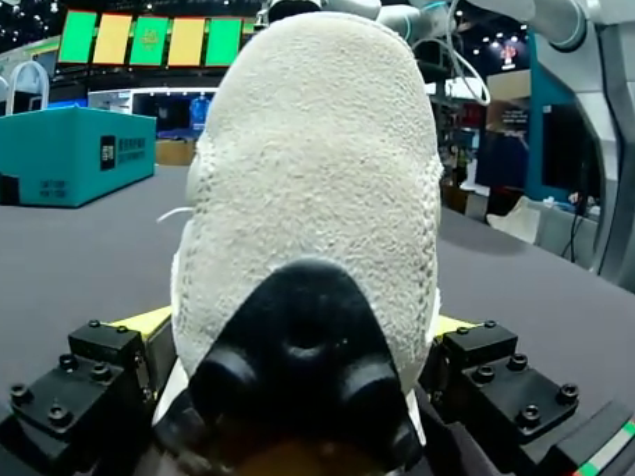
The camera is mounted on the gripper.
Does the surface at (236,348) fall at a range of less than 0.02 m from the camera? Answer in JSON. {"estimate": false}
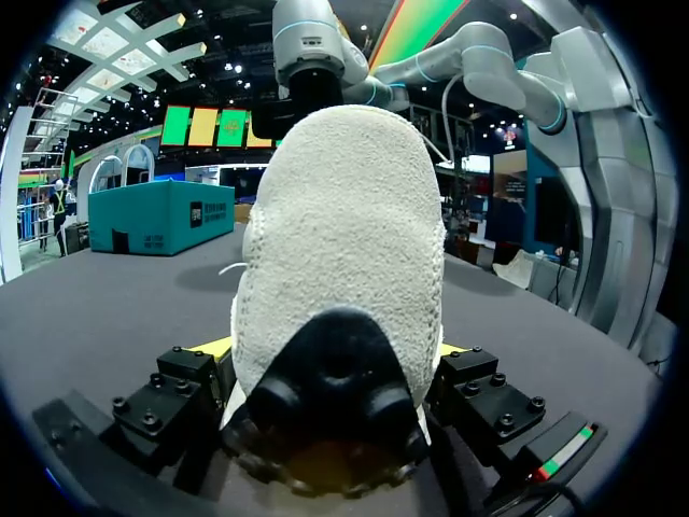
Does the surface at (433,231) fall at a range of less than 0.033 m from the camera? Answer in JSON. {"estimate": false}
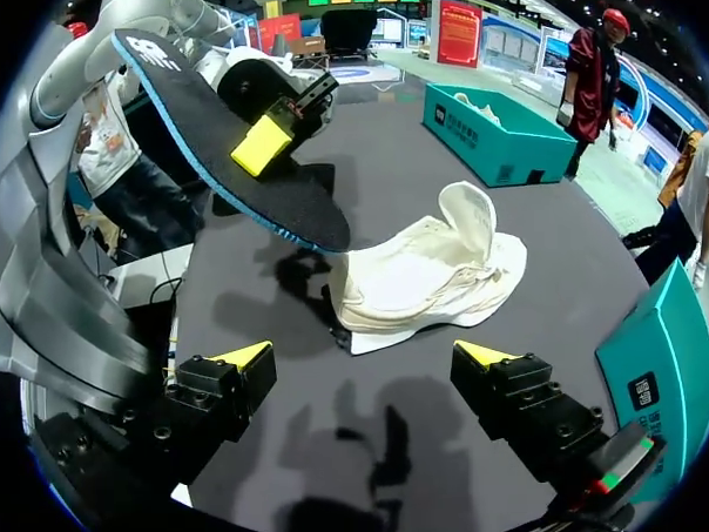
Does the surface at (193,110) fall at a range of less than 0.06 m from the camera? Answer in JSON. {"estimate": false}
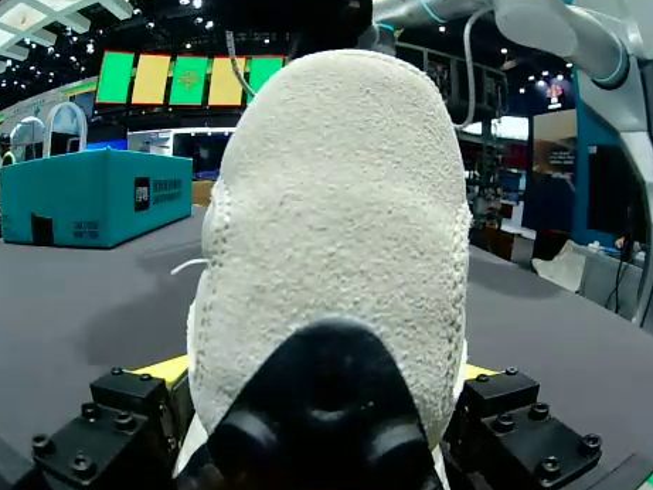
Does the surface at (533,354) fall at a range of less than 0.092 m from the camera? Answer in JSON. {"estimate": false}
